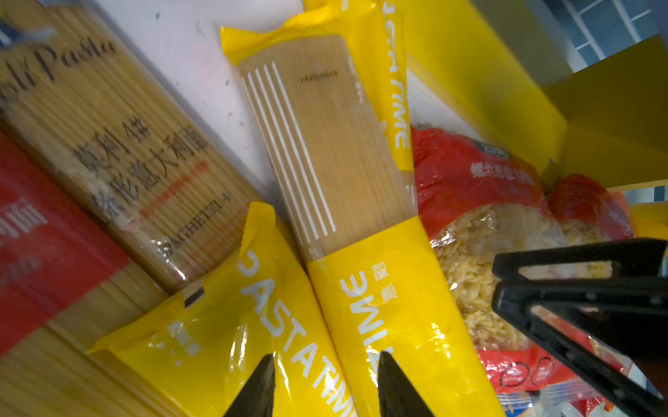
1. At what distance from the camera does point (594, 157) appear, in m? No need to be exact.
0.31m
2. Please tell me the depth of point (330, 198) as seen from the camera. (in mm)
143mm
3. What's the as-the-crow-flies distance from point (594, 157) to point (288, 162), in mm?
415mm
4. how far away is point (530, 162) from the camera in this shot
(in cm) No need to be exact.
31cm
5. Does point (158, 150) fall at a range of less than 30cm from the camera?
yes
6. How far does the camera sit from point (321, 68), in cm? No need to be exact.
15cm
